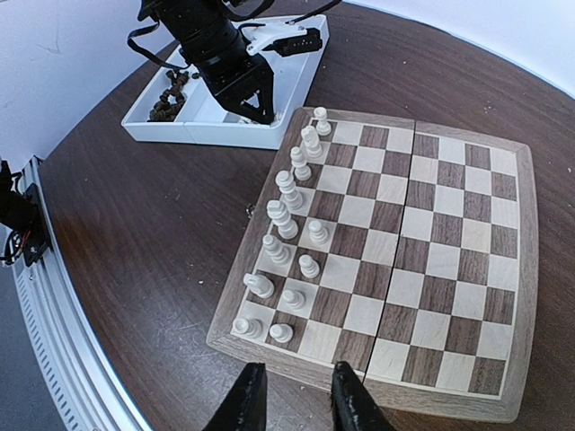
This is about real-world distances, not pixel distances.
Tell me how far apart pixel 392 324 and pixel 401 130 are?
204mm

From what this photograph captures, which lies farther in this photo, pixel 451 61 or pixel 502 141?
pixel 451 61

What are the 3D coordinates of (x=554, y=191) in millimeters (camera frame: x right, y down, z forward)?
(308, -25, 264)

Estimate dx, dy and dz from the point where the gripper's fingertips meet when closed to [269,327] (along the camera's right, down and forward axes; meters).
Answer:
(-0.021, 0.043, 0.158)

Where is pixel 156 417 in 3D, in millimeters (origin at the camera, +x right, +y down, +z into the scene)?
(-141, 214, 247)

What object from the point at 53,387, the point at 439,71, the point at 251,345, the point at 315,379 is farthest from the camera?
the point at 439,71

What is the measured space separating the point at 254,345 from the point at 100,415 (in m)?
0.230

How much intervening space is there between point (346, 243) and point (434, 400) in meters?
0.158

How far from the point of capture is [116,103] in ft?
1.727

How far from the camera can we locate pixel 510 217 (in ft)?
0.797

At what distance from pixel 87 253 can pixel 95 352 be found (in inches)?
5.59

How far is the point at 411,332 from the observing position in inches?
8.73

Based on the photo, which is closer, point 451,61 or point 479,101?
point 479,101

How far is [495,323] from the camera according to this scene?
0.677 feet

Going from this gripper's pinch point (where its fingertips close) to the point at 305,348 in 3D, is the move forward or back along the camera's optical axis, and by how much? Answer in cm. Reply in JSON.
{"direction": "forward", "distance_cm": 14.3}

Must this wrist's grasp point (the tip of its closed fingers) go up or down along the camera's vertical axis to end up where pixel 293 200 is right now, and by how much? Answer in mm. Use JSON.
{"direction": "up", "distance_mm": 66}

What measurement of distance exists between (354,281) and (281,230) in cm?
7.8

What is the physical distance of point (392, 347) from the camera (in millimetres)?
220

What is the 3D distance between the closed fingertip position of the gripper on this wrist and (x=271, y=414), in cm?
19.2

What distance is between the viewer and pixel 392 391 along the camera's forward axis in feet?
0.667

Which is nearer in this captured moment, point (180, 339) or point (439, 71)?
point (180, 339)

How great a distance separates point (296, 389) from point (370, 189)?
200 millimetres

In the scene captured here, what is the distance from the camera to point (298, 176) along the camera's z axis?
309 mm

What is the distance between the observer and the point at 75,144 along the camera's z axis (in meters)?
0.501

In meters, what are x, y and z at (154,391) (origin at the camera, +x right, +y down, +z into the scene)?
(-0.144, 0.188, 0.261)

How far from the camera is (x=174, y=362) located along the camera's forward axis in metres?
0.273

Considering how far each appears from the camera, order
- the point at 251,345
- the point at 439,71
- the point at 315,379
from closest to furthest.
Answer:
the point at 315,379 < the point at 251,345 < the point at 439,71
